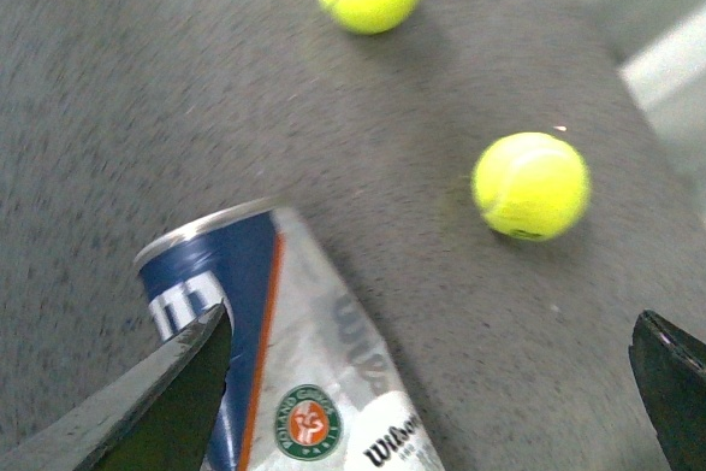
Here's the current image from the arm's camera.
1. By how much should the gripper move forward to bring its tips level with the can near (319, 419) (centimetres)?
4.7 centimetres
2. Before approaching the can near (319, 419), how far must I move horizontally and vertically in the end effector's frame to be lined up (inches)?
Left by 1.3 inches, down by 3.7 inches
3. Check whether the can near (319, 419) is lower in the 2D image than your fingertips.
Yes
